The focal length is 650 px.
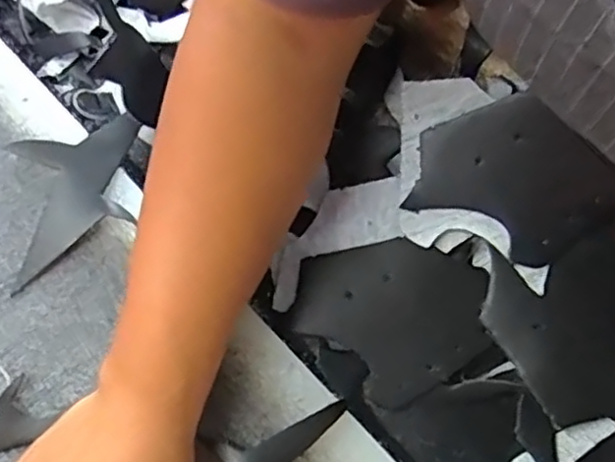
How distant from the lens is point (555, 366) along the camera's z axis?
0.38 metres

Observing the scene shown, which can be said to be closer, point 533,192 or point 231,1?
point 231,1

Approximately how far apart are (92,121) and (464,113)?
0.828 feet

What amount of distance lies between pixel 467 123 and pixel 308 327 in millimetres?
158

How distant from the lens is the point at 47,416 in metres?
0.37

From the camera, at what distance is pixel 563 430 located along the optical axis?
37.6 centimetres

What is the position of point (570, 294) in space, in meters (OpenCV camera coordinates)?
(0.155, 0.037, 0.385)

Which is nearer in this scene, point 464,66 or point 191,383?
point 191,383

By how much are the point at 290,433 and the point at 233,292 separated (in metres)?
0.08

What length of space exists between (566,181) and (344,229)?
5.35 inches

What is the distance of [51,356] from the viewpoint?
0.38 metres

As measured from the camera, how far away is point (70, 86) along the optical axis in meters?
0.46

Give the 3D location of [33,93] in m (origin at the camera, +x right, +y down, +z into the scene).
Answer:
(-0.178, -0.089, 0.424)

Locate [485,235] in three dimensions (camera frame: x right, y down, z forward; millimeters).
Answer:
(108, 3, 397)

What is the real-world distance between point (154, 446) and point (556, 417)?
8.78 inches

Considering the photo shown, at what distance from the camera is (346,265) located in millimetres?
410

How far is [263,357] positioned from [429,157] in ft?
0.52

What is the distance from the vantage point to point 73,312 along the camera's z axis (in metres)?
0.39

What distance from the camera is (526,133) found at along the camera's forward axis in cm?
38.8

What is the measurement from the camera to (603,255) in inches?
15.26

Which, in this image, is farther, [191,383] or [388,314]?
[388,314]
